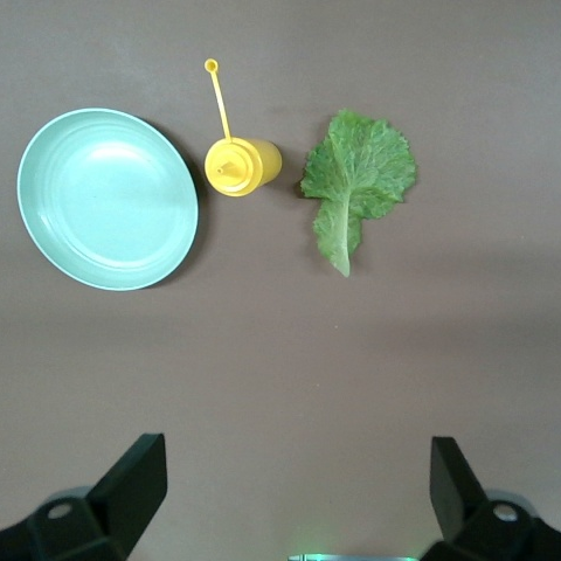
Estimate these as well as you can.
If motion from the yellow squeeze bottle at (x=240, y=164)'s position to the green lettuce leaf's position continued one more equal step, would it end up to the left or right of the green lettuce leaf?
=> right
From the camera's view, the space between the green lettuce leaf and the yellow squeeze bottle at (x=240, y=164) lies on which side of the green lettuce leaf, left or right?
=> left
